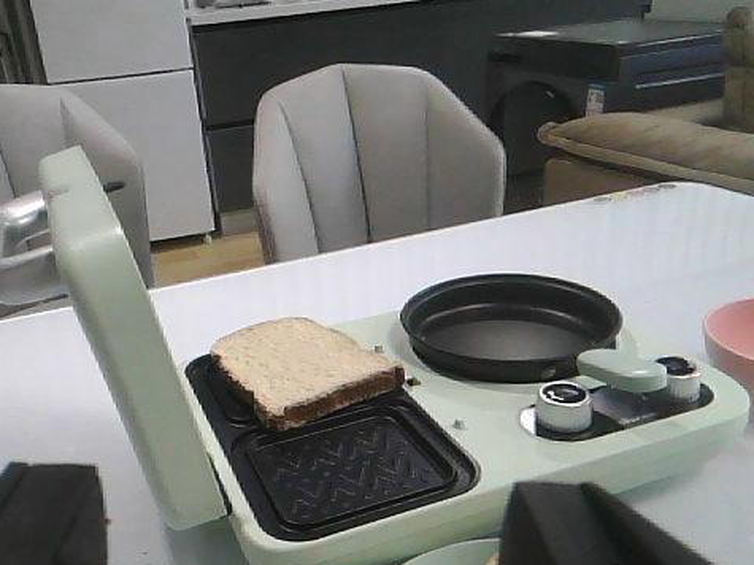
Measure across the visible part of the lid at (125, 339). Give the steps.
Physical size ≈ 3.0 cm
Endpoints: (94, 352), (159, 327)
Size in pixels = sqrt((159 - 94)^2 + (352 - 327)^2) = 70 px
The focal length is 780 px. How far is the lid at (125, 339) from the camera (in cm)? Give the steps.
Depth = focal length * physical size / size in pixels = 780 * 3.0 / 70 = 33.4 cm
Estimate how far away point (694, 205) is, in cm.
105.2
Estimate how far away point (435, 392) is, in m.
0.543
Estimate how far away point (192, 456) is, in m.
0.366
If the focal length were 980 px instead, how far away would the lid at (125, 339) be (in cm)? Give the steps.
Depth = focal length * physical size / size in pixels = 980 * 3.0 / 70 = 42.0 cm
